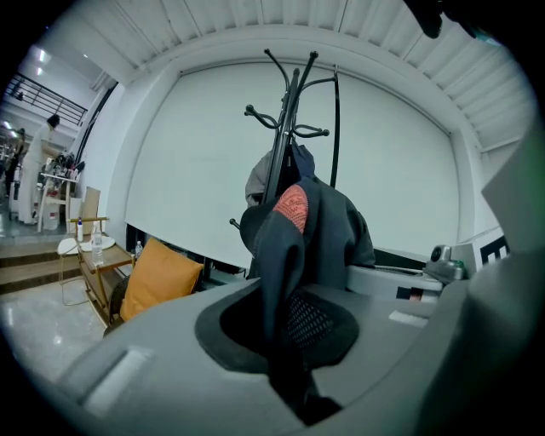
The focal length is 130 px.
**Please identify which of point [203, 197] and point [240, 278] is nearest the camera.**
Should be point [203, 197].

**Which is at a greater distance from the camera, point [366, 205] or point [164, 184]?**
Farther: point [164, 184]

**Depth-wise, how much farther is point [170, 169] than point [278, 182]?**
0.456 m farther.

